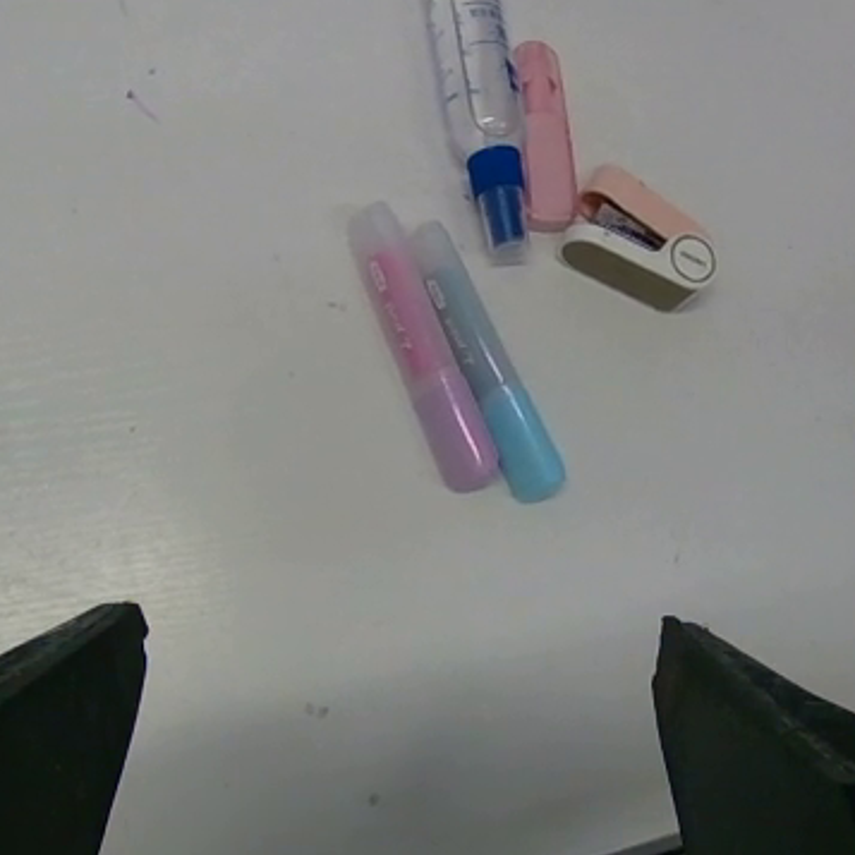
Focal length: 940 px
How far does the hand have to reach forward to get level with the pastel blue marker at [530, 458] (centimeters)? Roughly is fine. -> 18 cm
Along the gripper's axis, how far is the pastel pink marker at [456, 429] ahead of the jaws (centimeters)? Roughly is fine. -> 18 cm
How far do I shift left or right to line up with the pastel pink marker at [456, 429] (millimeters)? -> 14 mm to the right
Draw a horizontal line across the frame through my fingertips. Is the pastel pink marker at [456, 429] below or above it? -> above
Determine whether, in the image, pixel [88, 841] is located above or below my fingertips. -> below
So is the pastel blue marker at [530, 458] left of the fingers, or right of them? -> right
